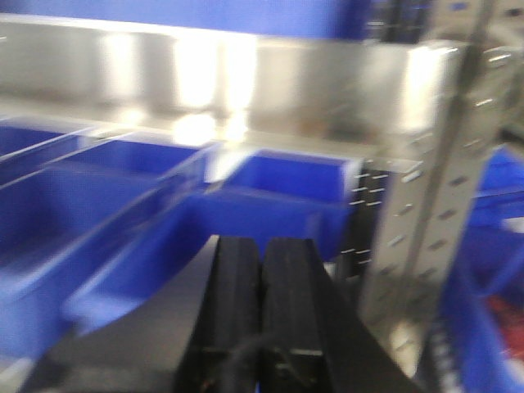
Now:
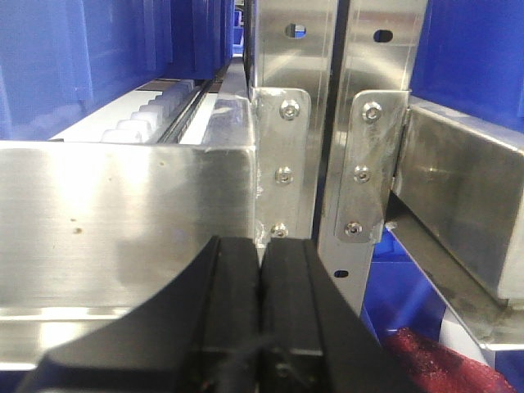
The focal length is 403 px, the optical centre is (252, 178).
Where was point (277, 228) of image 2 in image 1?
[406, 148]
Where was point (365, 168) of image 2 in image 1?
[478, 104]
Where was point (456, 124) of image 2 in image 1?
out of view
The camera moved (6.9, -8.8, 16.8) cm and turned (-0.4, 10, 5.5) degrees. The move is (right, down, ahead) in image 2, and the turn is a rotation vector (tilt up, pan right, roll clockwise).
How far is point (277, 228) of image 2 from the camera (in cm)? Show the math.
Same point in image 1: (406, 148)
Lens distortion: small
Corrected for the turn = (406, 148) rotated by (0.4, -10, -5.5) degrees = (326, 136)
Shift in y = 136 − 228 = -92 px
Pixels from centre = 136 − 178 = -42 px
Depth = (focal length × move down − pixels from centre × move ahead) / shift = (403 × (-8.8) − (-42) × 16.8) / (-92) = (-3546.4 − (-705.6)) / (-92) = -2840.8 / (-92) = 30.9 cm
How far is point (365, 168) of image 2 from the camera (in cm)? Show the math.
Same point in image 1: (478, 104)
Lens distortion: small
Corrected for the turn = (478, 104) rotated by (0.4, -10, -5.5) degrees = (386, 90)
Shift in y = 90 − 168 = -78 px
Pixels from centre = 90 − 178 = -88 px
Depth = (focal length × move down − pixels from centre × move ahead) / shift = (403 × (-8.8) − (-88) × 16.8) / (-78) = (-3546.4 − (-1478.4)) / (-78) = -2068 / (-78) = 26.5 cm
